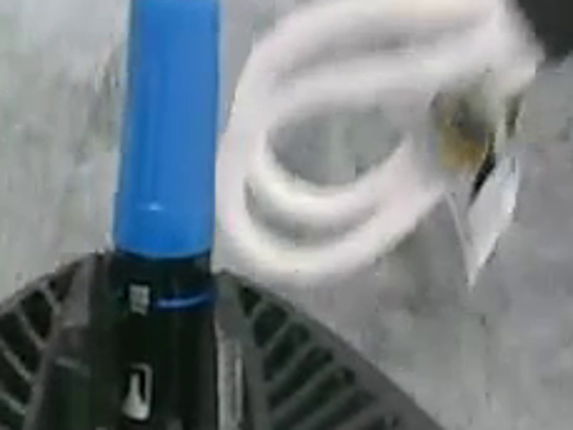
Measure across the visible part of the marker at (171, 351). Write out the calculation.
True span ≈ 1.0 cm
Endpoints: (118, 350), (210, 353)
Span in the image = sqrt((210 - 118)^2 + (353 - 350)^2) = 92 px
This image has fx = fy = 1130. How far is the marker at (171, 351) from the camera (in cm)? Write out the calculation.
Depth = focal length * true span / span in the image = 1130 * 1.0 / 92 = 12.3 cm
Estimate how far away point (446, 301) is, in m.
0.251
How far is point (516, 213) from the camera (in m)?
0.263
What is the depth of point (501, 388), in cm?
24.6
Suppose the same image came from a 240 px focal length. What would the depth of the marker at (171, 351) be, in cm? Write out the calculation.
Depth = focal length * true span / span in the image = 240 * 1.0 / 92 = 2.6 cm
